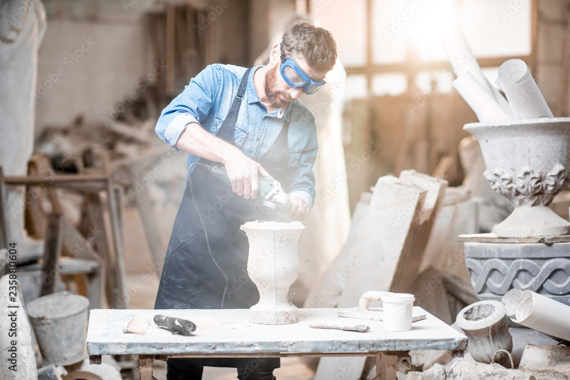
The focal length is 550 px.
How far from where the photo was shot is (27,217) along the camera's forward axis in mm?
6078

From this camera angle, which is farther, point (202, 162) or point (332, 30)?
point (332, 30)

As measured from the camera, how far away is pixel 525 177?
117 inches

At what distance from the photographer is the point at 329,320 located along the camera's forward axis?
2.21m

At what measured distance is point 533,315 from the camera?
2.55 meters

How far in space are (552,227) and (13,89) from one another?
428 cm

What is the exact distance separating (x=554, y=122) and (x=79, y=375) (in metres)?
3.11

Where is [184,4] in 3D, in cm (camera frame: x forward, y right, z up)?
(989, -181, 334)

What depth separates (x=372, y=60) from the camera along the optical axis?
8672 mm

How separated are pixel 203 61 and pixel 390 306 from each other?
8.55 m

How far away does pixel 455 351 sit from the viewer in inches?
79.1

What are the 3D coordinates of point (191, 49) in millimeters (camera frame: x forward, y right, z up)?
(9906, -1695, 2535)

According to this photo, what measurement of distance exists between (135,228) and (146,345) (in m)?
6.99

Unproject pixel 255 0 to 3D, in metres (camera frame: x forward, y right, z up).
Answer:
(9.45, -0.51, 3.27)

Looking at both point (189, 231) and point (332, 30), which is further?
point (332, 30)

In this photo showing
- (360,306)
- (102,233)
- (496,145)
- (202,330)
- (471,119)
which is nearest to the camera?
(202,330)

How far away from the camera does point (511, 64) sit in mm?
2936

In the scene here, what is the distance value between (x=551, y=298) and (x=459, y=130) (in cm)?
543

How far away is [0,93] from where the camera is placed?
15.2 feet

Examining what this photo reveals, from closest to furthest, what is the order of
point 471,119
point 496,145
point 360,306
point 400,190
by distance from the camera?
point 360,306 → point 496,145 → point 400,190 → point 471,119

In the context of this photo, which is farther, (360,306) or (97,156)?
(97,156)

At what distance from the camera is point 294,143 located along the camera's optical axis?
2619 mm

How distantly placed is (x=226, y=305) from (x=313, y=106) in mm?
3256
